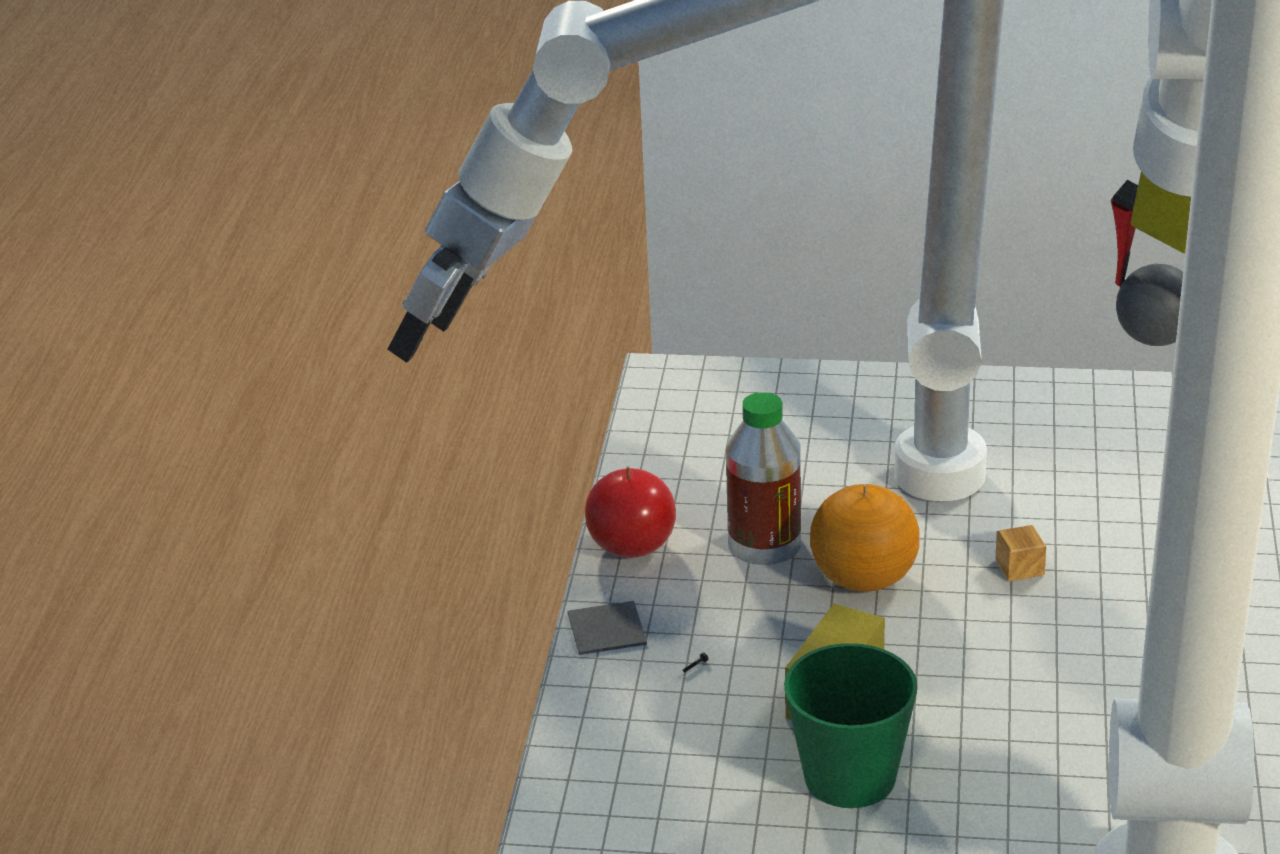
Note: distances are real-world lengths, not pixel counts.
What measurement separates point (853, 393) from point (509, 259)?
1.967 meters

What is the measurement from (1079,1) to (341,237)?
2.126 meters

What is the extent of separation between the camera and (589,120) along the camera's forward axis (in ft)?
14.483

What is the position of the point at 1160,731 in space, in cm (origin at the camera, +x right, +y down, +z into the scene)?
(30.9, 18.1, 146.6)

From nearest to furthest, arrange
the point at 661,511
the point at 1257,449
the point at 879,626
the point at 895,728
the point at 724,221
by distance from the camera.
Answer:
the point at 1257,449 → the point at 895,728 → the point at 879,626 → the point at 661,511 → the point at 724,221

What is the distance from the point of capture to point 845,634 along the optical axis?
174.7cm

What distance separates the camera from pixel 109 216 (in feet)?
13.734

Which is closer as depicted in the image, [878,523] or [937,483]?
[878,523]

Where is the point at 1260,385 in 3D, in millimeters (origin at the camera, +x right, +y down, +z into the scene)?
(327, -22, 1299)

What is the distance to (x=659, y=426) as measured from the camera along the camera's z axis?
6.771 ft

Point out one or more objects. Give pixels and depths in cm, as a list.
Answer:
- cup (850, 699): 169.7 cm
- ball (1151, 304): 166.9 cm

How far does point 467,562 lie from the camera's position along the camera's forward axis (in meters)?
3.320

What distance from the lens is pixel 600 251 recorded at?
13.173 ft

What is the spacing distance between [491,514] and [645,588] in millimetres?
1547

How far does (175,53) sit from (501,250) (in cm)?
302.2

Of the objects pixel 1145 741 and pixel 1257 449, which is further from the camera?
pixel 1145 741

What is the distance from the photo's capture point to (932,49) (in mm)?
2199

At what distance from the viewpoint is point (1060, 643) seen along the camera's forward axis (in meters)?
1.802
